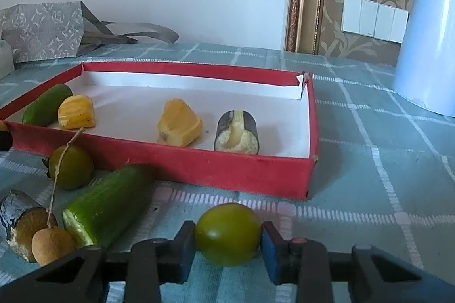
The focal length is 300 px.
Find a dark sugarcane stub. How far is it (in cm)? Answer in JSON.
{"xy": [22, 223], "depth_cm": 13.2}
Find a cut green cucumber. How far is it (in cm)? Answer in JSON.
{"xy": [106, 206], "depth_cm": 15.8}
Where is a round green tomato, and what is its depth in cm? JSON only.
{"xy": [228, 234], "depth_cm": 12.5}
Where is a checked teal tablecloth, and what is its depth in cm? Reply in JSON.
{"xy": [415, 206], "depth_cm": 20.1}
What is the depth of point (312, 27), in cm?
62.6
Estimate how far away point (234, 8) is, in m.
0.72
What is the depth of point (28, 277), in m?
0.06
